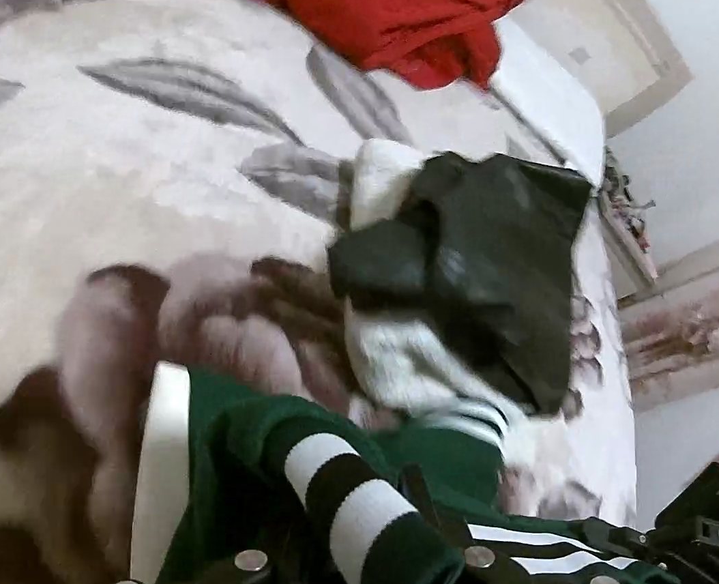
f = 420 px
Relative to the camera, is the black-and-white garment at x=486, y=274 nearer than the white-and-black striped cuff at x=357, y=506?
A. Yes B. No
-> B
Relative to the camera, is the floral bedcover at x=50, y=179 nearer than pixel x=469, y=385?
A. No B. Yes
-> B
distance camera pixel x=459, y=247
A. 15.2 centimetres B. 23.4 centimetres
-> B
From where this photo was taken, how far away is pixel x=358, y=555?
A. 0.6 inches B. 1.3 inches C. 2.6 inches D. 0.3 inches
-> C
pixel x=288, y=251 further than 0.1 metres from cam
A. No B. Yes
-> B
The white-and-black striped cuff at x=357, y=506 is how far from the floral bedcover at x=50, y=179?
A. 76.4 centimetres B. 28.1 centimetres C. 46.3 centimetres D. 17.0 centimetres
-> B
